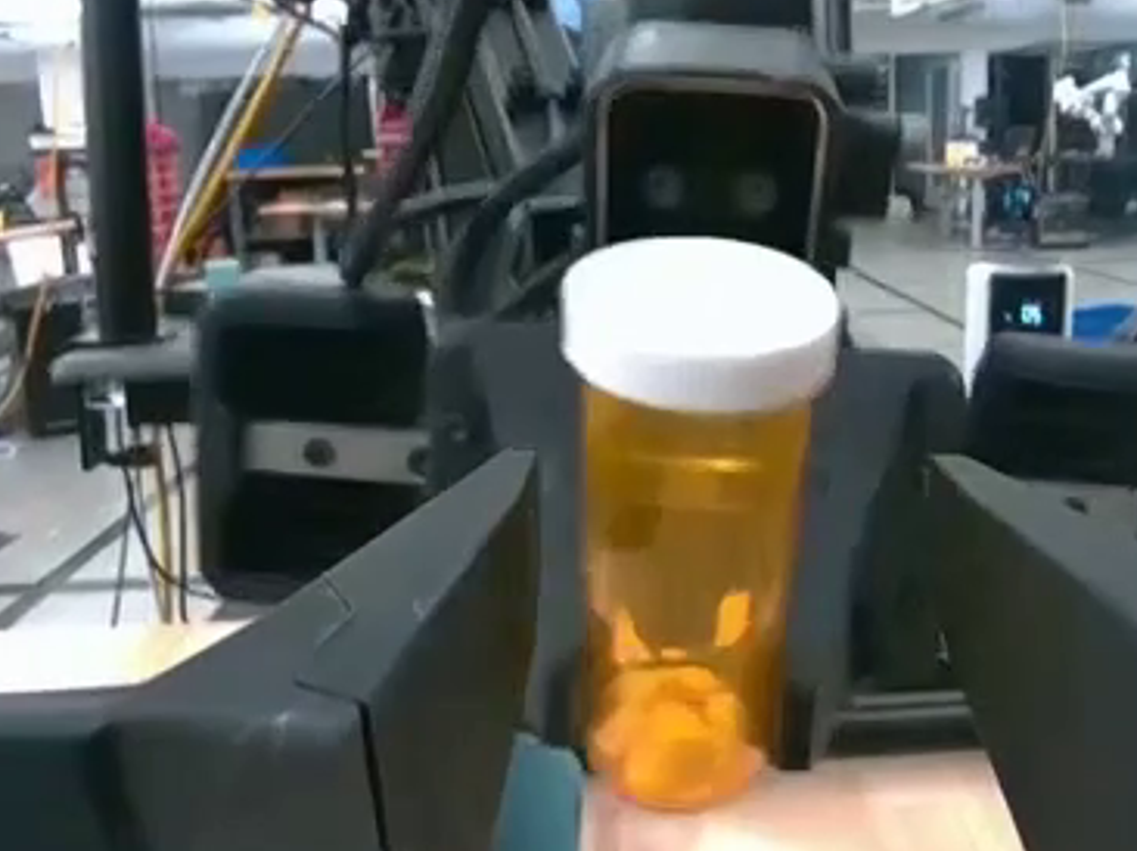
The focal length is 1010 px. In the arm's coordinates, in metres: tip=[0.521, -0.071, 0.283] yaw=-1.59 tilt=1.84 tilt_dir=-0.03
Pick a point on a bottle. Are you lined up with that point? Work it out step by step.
Bottle: pixel (694, 529)
Where the gripper would land if lowered vertically: (738, 496)
Gap right in the picture ≈ -0.005 m
Gap up in the picture ≈ -0.001 m
Picture right, in the arm's axes = (cos(yaw), sin(yaw)) = (cos(-1.59), sin(-1.59)) = (-0.019, -1.000)
Picture up, in the arm's axes = (-sin(yaw), cos(yaw)) = (1.000, -0.019)
Move = gap right × picture right + gap up × picture up = -0.005 × (-0.019, -1.000) + (-0.001) × (1.000, -0.019) = (-0.001, 0.005) m
Goal = tip + move = (0.521, -0.071) + (-0.001, 0.005) = (0.520, -0.066) m
Length of the move = √((-0.001)² + 0.005²) = 0.005 m
Lined up (within 0.02 m)? 0.005 < 0.02, so yes
